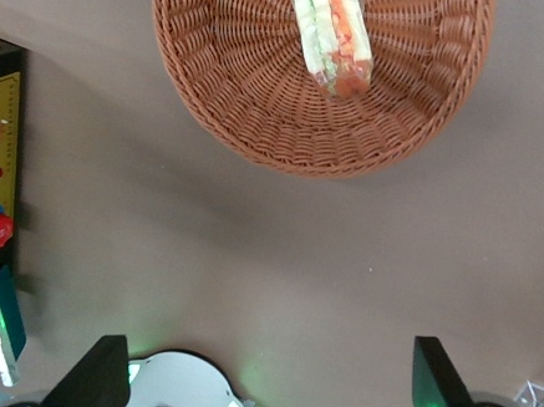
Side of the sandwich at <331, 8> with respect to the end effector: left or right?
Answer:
right
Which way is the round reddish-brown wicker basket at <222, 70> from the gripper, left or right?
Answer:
left
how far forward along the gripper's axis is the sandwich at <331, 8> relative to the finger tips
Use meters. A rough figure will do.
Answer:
0.23 m
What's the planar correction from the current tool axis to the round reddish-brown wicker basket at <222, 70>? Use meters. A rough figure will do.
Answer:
left 0.08 m; up 0.12 m
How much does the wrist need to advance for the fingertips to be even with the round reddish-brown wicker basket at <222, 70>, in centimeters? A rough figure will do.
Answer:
35 cm
